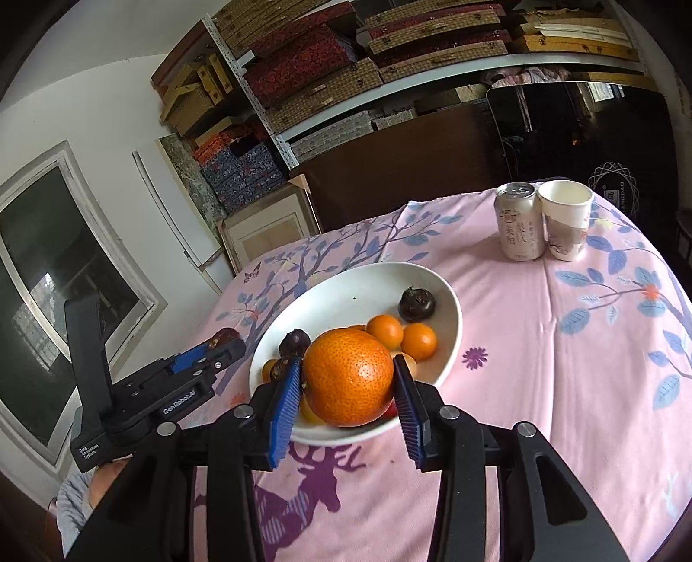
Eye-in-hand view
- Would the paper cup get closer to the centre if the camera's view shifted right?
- Yes.
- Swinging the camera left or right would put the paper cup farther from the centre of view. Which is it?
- Left.
